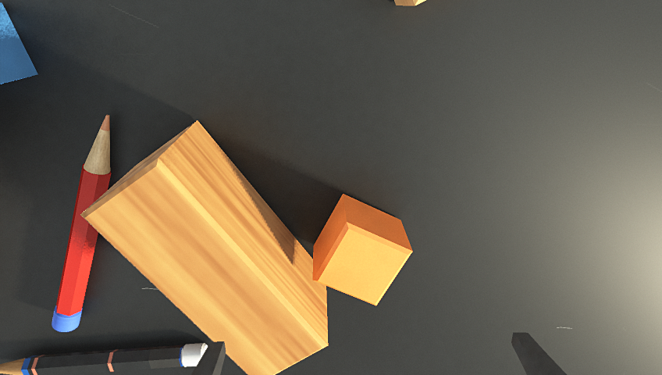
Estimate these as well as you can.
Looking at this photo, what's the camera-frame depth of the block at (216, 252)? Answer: Somewhere near 13.2 centimeters.
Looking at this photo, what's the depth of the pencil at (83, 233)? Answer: Somewhere near 16.8 centimeters.
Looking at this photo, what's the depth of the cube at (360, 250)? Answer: Somewhere near 15.4 centimeters.
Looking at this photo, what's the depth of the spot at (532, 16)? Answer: Somewhere near 15.0 centimeters.
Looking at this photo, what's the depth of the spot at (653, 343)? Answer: Somewhere near 21.3 centimeters.
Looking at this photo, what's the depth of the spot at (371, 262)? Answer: Somewhere near 15.6 centimeters.
